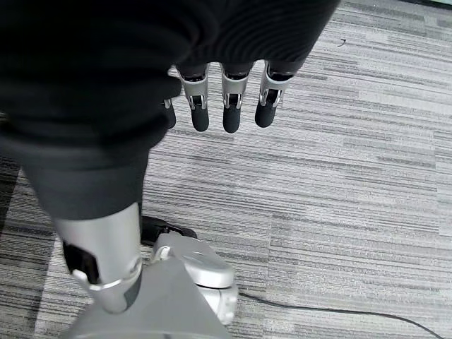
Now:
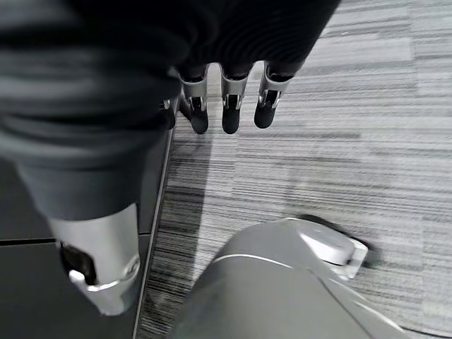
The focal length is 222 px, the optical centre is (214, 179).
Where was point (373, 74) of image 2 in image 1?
[251, 83]
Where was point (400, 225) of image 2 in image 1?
[255, 222]
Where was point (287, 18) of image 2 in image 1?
on the gripper
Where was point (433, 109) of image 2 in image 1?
[292, 122]
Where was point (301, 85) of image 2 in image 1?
hidden
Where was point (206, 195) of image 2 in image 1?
hidden
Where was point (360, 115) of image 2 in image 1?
hidden
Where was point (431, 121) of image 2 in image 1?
[288, 131]
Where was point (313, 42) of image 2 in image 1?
on the gripper
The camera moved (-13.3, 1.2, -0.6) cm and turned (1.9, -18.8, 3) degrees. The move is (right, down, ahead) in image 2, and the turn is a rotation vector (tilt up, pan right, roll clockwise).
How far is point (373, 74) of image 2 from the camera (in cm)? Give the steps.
In image 1: (251, 83)
Lens distortion: small
With the camera's turn undone = (251, 83) rotated by (-1.9, 18.8, -3) degrees = (326, 77)
Parallax in x = 326 − 373 = -47 px
Pixels from centre = 326 − 214 = 112 px
Depth = (focal length × move right − pixels from centre × move ahead) / parallax = (222 × (-13.3) − 112 × (-0.6)) / (-47) = (-2952.6 − (-67.2)) / (-47) = -2885.4 / (-47) = 61.4 cm
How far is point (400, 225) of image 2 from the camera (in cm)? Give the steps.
In image 1: (255, 222)
Lens distortion: small
With the camera's turn undone = (255, 222) rotated by (-1.9, 18.8, -3) degrees = (342, 231)
Parallax in x = 342 − 400 = -58 px
Pixels from centre = 342 − 214 = 128 px
Depth = (focal length × move right − pixels from centre × move ahead) / parallax = (222 × (-13.3) − 128 × (-0.6)) / (-58) = (-2952.6 − (-76.8)) / (-58) = -2875.8 / (-58) = 49.6 cm
